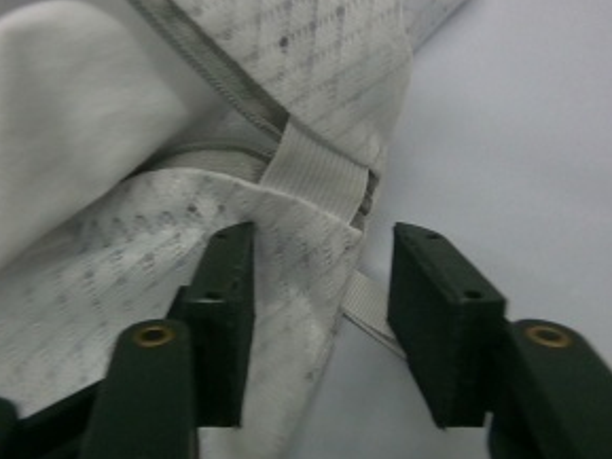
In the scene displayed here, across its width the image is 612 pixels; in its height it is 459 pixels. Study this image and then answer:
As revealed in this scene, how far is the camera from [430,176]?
13.1 centimetres

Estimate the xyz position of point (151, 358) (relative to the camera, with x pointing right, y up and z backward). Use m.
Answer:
(-0.021, -0.018, -0.063)

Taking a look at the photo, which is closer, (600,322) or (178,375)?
(178,375)

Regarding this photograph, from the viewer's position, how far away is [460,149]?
0.14 metres

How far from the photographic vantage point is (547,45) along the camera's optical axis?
0.16 metres

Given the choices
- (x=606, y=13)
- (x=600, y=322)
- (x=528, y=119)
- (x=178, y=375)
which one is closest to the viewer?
(x=178, y=375)

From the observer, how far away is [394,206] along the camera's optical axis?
11.4 centimetres

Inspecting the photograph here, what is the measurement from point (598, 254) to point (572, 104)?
0.168 ft

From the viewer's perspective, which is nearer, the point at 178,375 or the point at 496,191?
the point at 178,375

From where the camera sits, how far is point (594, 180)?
0.438 feet

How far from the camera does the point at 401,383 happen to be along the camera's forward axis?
4.97 inches

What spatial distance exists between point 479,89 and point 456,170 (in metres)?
0.03

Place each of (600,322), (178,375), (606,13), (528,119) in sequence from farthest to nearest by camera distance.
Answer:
(606,13) → (528,119) → (600,322) → (178,375)

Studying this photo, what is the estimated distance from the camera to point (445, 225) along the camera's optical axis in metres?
0.12

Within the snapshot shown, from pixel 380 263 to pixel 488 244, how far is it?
1.41 inches

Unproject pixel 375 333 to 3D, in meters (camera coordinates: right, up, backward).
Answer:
(0.017, -0.025, -0.111)

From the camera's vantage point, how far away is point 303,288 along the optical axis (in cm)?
10.7

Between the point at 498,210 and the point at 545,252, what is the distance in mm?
16

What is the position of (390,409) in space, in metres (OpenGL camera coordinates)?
(0.023, -0.048, -0.124)

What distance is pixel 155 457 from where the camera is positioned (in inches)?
1.91

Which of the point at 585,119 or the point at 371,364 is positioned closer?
the point at 371,364

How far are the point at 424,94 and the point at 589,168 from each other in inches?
2.04
